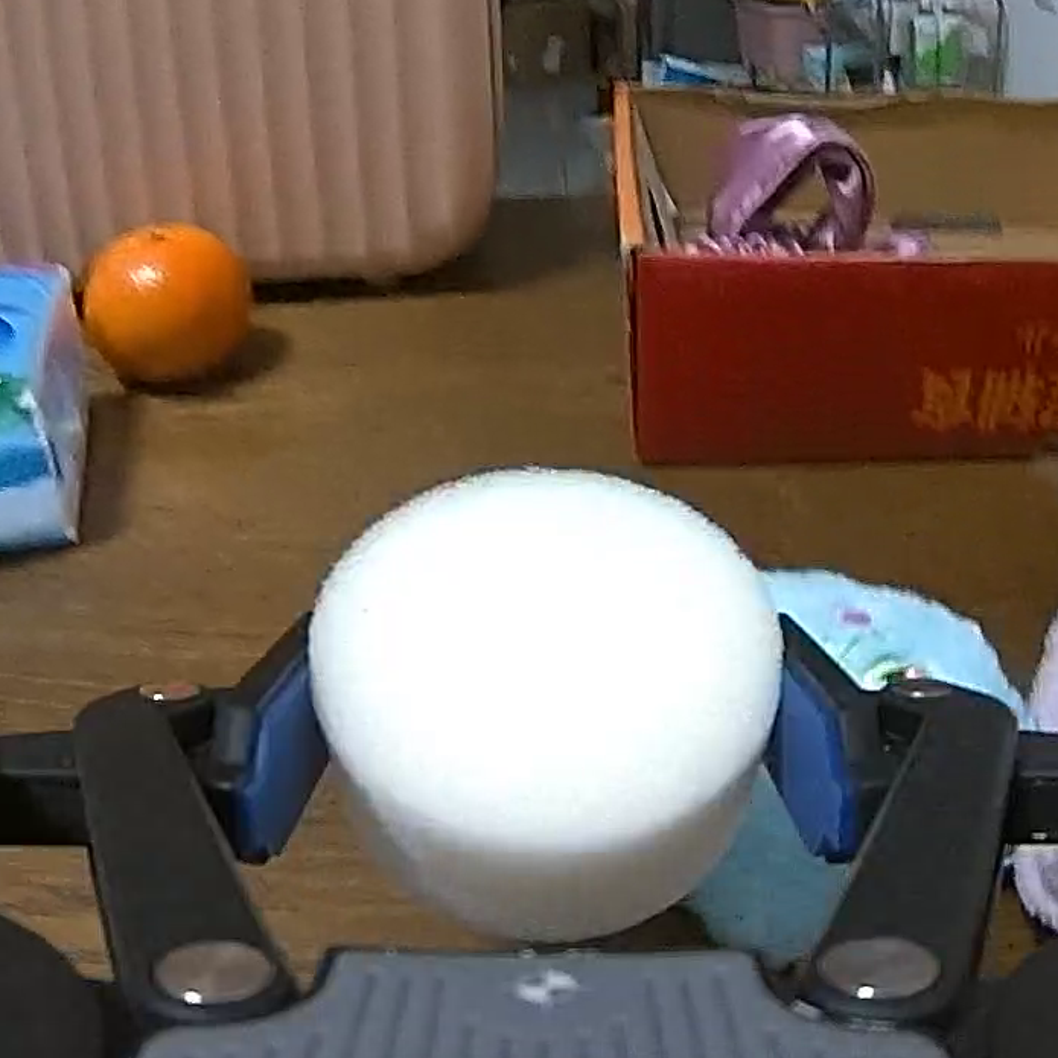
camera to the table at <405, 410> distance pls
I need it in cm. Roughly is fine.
From the lens, the table at <405, 410> is about 39 centimetres away.
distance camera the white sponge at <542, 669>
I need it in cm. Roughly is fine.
The white sponge at <542, 669> sits 11 centimetres from the camera.
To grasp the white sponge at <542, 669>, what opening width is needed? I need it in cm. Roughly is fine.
From the image, the width of the white sponge at <542, 669> is estimated at 5 centimetres.
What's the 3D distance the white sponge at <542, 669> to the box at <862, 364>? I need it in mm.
The vector from the white sponge at <542, 669> to the box at <862, 364> has a length of 240 millimetres.
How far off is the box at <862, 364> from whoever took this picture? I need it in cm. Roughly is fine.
In this image, the depth of the box at <862, 364> is roughly 33 centimetres.
